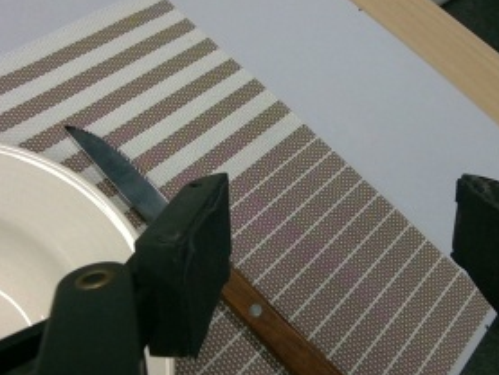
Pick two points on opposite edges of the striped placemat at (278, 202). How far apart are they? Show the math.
True size ≈ 31.1 cm
Endpoints: (20, 49), (483, 324)
Apparent size = sqrt((483 - 20)^2 + (324 - 49)^2) = 539 px
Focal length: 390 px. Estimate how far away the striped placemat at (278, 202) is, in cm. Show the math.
Depth = focal length * true size / apparent size = 390 * 31.1 / 539 = 22.5 cm
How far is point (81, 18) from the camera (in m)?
0.251
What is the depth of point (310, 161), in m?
0.235
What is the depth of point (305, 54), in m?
0.273
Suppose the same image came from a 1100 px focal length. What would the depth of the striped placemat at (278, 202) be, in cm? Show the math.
Depth = focal length * true size / apparent size = 1100 * 31.1 / 539 = 63.5 cm
